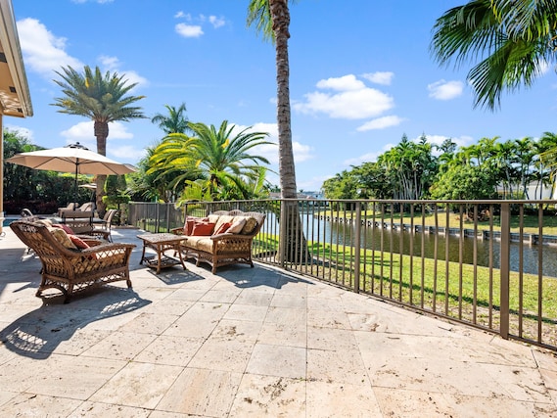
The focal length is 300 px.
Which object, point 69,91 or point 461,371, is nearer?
point 461,371

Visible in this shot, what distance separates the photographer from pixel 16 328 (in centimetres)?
253

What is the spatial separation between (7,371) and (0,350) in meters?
0.39

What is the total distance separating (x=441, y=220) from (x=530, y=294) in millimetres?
27354

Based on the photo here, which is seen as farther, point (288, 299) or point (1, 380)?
point (288, 299)

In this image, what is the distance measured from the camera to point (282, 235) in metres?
5.18

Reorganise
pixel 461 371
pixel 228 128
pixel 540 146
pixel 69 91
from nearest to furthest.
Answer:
pixel 461 371 < pixel 228 128 < pixel 69 91 < pixel 540 146

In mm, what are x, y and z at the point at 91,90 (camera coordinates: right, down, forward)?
(-9946, -6294, 15473)

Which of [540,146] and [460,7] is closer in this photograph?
[460,7]

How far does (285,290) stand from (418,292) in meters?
1.83

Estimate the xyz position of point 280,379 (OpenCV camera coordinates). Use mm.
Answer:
(9, 1092, 1920)

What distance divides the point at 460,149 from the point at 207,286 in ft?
122

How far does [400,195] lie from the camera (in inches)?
1735

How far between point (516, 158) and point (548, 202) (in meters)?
35.6

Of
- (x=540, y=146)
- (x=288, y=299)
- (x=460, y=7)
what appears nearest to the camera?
(x=288, y=299)

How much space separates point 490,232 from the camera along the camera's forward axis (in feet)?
8.64

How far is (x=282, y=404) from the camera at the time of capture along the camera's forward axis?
1680mm

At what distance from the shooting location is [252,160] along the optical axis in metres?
11.4

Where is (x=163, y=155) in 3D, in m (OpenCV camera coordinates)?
(-4.35, -2.04, 11.15)

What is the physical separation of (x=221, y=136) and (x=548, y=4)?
9.10 meters

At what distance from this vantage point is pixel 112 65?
1540 cm

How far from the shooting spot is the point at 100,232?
5590mm

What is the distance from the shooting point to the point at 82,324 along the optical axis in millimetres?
2646
